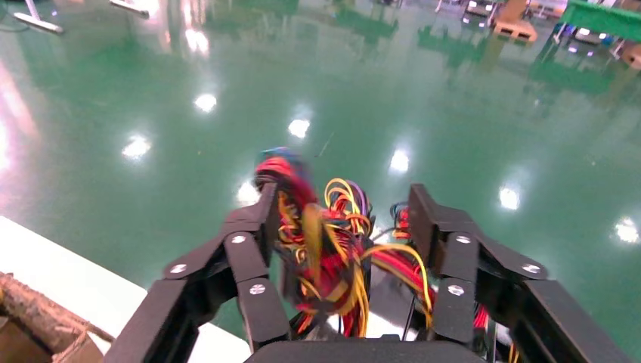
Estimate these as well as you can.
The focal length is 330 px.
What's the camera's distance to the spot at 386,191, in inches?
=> The spot at 386,191 has a depth from the camera of 66.0 in.
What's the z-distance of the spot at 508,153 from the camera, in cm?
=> Along the camera's viewing axis, the spot at 508,153 is 201.1 cm out.
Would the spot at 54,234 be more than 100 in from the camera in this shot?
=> no
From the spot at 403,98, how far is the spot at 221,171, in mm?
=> The distance separating the spot at 403,98 and the spot at 221,171 is roughly 1395 mm.
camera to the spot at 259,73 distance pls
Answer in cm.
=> The spot at 259,73 is at a depth of 242.3 cm.
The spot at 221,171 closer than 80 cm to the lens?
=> no
